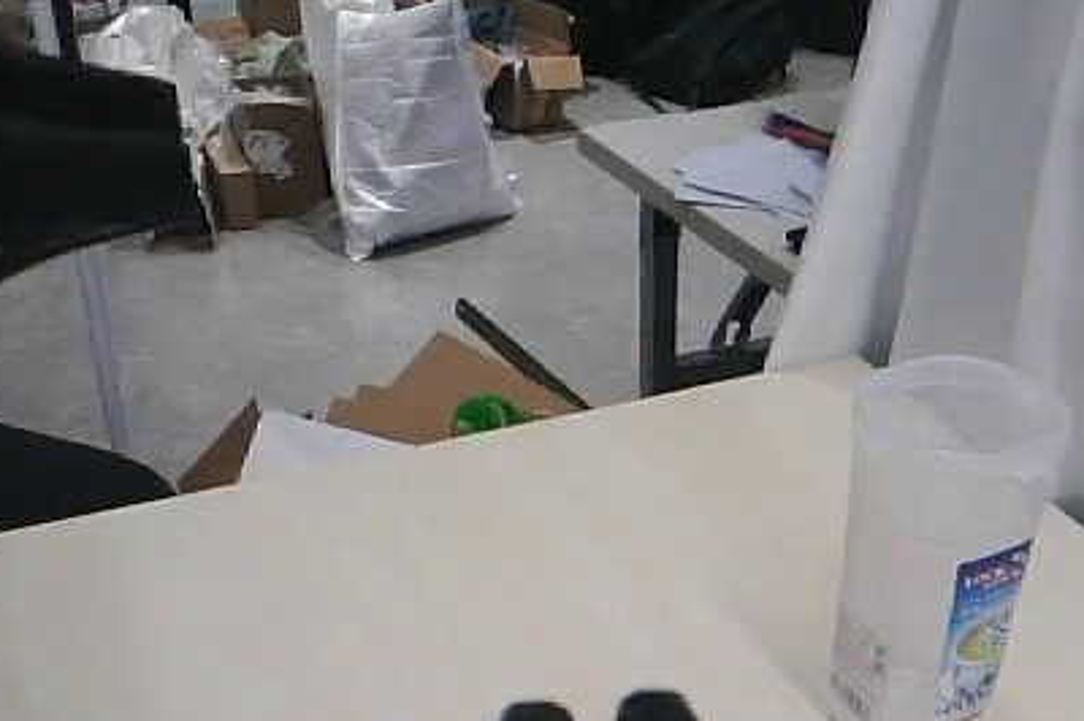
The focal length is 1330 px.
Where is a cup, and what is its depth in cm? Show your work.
Location: (957, 435)
Edge pixels: (847, 554), (1025, 569)
Size in pixels = sqrt((1025 - 847)**2 + (569 - 554)**2) = 179 px
True size ~ 7.2 cm
Depth = focal length * true size / size in pixels = 1330 * 7.2 / 179 = 53.5 cm
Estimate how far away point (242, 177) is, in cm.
317.8
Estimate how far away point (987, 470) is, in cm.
51.8
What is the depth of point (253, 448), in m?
1.35
